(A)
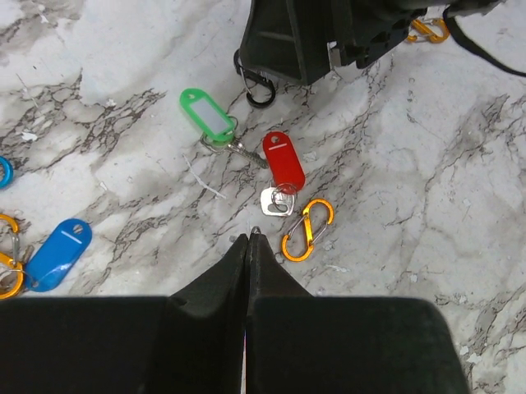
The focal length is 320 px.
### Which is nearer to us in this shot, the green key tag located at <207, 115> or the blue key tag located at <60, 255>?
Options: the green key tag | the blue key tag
the blue key tag

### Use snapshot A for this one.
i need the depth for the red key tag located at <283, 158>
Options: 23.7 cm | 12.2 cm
23.7 cm

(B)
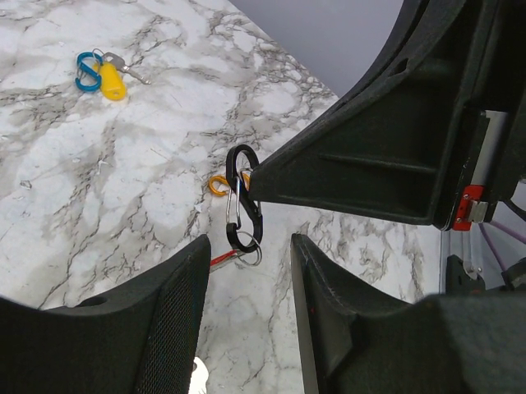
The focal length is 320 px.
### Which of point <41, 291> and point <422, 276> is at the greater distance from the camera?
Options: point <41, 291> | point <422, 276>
point <422, 276>

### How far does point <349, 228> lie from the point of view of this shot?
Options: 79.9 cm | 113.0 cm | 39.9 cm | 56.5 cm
39.9 cm

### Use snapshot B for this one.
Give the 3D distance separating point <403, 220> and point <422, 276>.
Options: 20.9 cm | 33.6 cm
33.6 cm

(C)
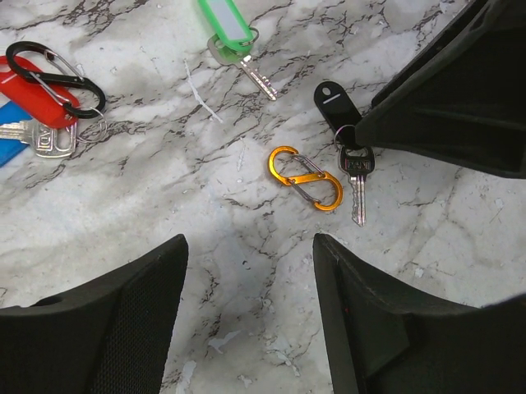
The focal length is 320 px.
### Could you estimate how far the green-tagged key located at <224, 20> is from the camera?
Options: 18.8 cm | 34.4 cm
18.8 cm

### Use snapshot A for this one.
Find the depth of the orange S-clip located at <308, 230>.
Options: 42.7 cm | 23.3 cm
23.3 cm

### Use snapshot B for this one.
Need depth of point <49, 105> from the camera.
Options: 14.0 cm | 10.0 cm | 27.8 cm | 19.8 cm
27.8 cm

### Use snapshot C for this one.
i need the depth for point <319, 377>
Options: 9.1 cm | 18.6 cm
18.6 cm

